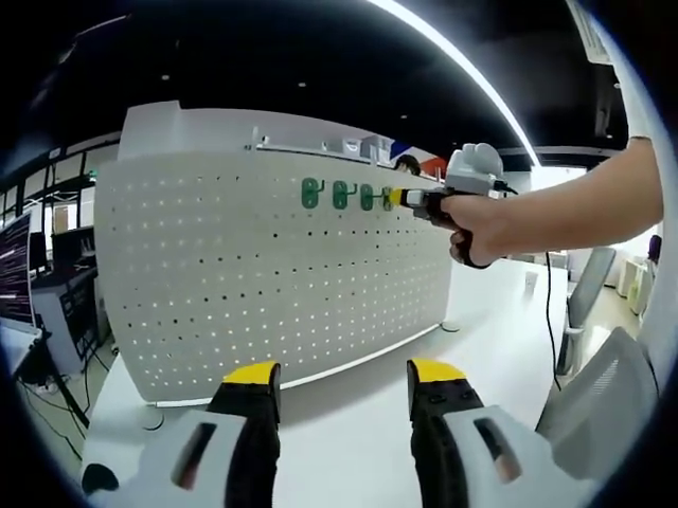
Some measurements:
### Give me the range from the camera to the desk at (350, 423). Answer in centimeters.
Approx. 25.9 cm.

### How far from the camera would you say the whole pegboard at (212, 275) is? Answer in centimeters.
Approx. 25.4 cm.

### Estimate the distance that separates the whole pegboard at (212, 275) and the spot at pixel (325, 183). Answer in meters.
Approx. 0.205 m.

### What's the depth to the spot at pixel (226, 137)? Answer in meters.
Approx. 2.175 m.

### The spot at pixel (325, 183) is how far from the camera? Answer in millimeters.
Approx. 319 mm.

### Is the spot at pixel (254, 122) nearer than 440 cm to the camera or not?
Yep.

